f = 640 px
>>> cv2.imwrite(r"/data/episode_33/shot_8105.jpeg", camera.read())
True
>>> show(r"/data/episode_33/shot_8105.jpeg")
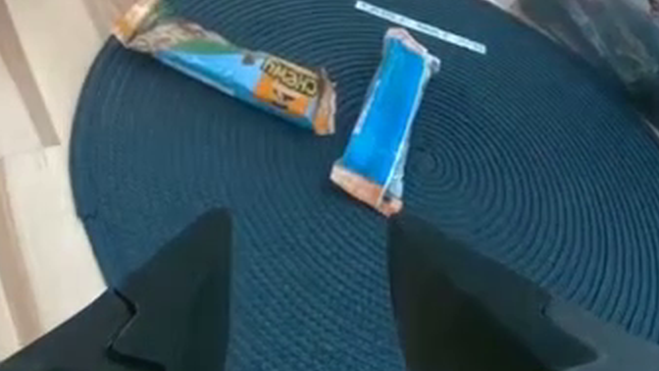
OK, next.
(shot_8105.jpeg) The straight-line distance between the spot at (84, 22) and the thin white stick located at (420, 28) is 22.8 cm.
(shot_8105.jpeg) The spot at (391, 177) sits 34.5 cm from the camera.
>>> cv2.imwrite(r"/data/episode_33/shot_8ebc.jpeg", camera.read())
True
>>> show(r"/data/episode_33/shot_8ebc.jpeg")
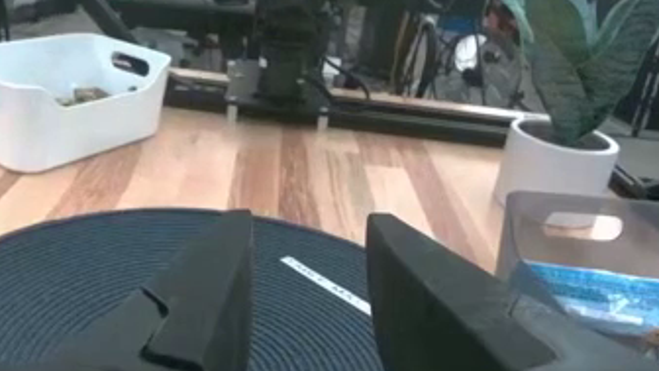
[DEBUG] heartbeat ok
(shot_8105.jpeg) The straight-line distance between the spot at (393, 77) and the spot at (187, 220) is 15.7 cm.
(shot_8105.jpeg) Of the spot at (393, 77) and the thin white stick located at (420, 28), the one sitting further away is the thin white stick located at (420, 28).
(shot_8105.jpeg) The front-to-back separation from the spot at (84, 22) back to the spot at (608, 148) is 8.2 cm.
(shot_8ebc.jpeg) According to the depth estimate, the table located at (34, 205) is 48.2 cm from the camera.
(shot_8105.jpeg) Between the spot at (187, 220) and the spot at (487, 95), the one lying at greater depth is the spot at (487, 95).
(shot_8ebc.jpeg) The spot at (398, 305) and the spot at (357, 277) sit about 38.0 cm from each other.
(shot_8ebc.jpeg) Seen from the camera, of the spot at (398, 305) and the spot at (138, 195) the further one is the spot at (138, 195).
